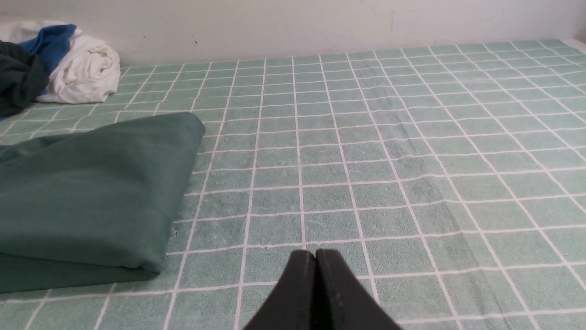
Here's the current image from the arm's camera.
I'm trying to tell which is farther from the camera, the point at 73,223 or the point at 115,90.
point at 115,90
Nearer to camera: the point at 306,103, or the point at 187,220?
point at 187,220
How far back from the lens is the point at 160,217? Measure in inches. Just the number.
13.3
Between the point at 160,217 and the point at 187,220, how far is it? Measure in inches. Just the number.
1.5
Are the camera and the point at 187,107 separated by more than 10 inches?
Yes.
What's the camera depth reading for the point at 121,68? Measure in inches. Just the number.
29.0
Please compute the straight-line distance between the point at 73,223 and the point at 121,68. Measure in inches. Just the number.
19.8
